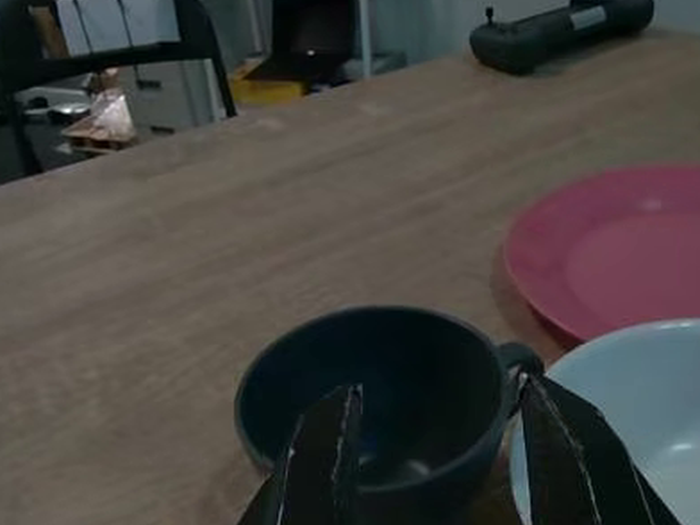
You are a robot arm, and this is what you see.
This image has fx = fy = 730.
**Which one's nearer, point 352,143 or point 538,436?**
I'd say point 538,436.

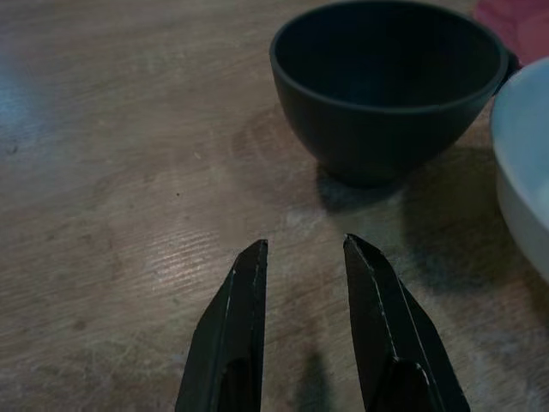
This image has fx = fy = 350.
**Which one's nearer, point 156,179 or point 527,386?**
I'd say point 527,386.

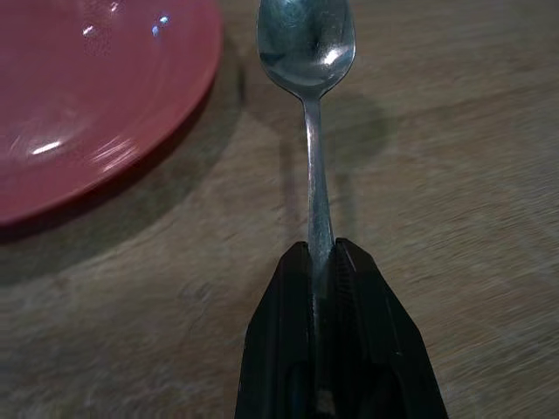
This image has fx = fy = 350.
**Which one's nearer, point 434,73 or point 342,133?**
I'd say point 342,133.

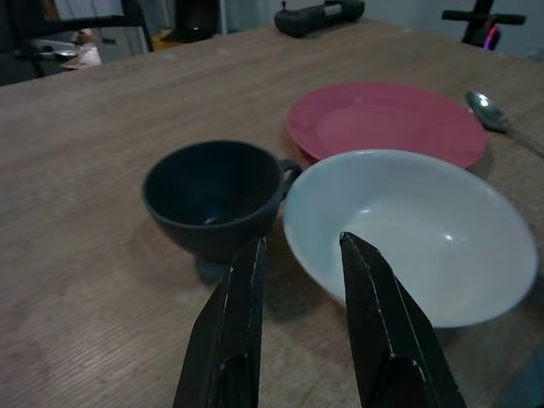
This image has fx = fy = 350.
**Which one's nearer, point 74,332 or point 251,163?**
I'd say point 74,332.

